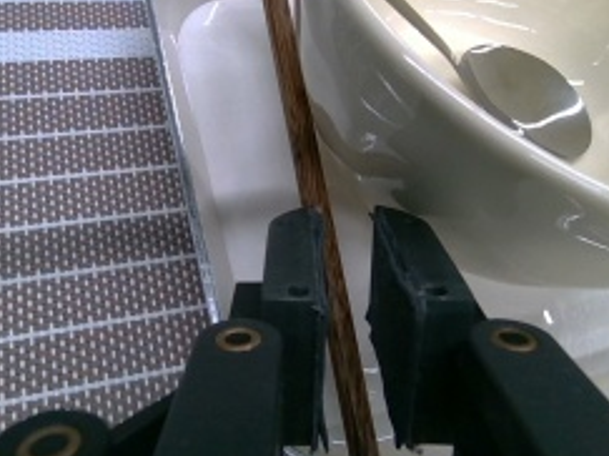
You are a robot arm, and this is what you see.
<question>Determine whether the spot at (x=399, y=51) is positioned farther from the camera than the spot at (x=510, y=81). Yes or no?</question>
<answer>No</answer>
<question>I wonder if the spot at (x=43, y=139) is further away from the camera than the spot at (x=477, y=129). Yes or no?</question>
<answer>Yes</answer>
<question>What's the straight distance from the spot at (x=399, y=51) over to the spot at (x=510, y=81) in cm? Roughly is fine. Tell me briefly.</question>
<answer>About 9 cm apart.</answer>
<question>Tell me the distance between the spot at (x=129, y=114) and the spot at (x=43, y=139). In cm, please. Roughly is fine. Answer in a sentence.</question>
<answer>The distance is about 2 cm.</answer>
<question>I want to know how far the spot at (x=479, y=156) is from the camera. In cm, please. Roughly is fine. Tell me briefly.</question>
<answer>Maybe 8 cm.</answer>
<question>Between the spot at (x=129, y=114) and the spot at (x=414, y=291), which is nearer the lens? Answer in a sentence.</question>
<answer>The spot at (x=414, y=291) is nearer.</answer>
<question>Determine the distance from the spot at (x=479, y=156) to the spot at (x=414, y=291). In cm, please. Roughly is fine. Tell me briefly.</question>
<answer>2 cm or so.</answer>
